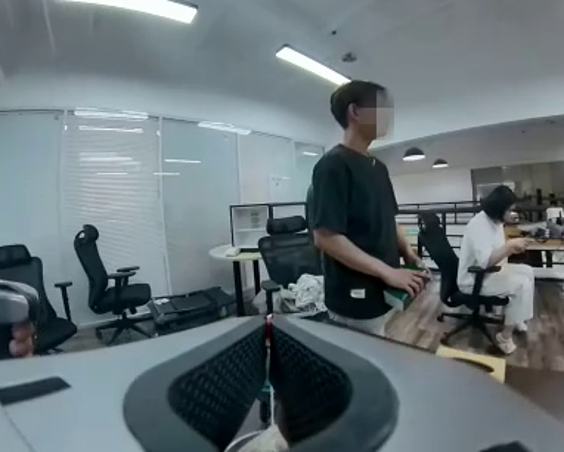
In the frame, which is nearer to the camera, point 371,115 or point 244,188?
point 371,115

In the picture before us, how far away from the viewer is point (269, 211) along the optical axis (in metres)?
2.171

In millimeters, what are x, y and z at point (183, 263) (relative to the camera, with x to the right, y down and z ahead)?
(-1230, 485, 2657)

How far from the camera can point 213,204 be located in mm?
2898

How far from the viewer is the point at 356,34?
2671 millimetres

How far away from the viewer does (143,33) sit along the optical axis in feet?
6.516

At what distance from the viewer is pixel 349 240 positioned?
786 mm

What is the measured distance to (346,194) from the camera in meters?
0.749

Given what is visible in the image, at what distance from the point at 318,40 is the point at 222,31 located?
1.386 metres

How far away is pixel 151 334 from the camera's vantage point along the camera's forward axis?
1.886 m

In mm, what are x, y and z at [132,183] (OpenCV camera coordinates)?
(-1705, -463, 2216)

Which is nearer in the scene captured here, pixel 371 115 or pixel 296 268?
pixel 371 115

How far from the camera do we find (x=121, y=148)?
210.6cm

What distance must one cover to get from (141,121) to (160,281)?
194.1cm

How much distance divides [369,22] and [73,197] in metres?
4.433

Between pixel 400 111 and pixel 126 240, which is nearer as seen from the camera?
pixel 126 240

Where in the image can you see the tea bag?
(265, 440)

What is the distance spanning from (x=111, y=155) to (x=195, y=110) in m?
1.246
